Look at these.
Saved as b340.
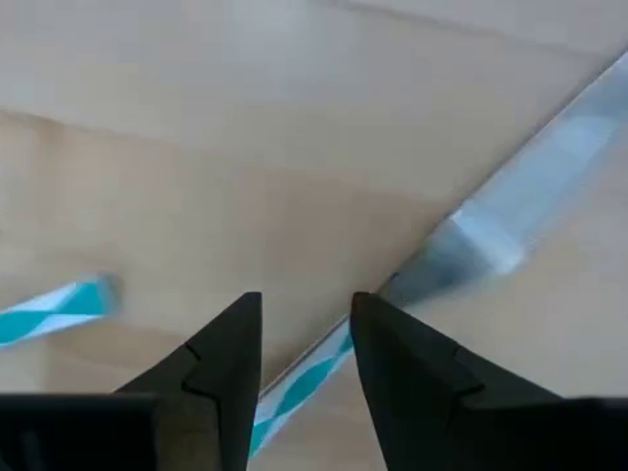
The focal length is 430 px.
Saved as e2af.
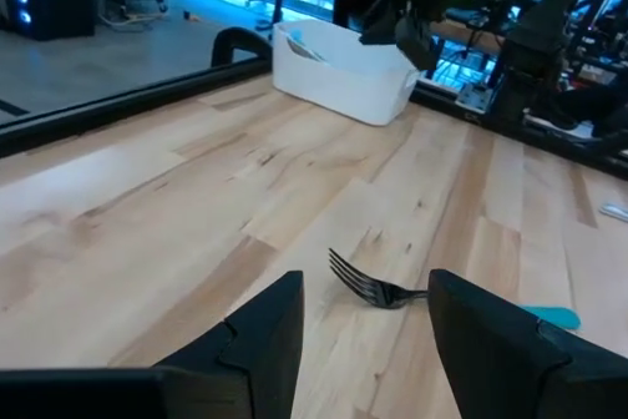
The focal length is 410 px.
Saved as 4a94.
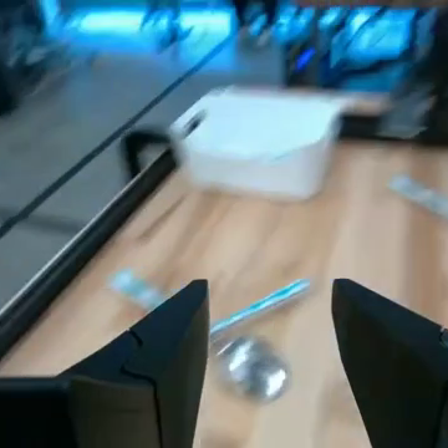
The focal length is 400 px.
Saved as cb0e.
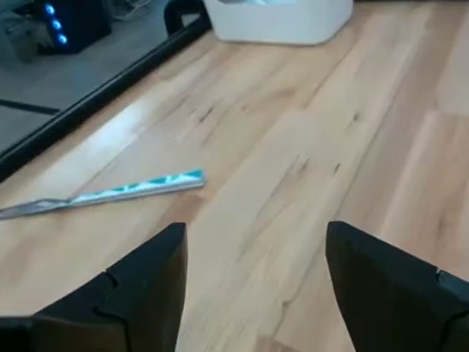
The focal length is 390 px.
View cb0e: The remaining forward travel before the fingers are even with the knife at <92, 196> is 228mm.
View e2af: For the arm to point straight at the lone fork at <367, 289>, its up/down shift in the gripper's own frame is 87mm down.
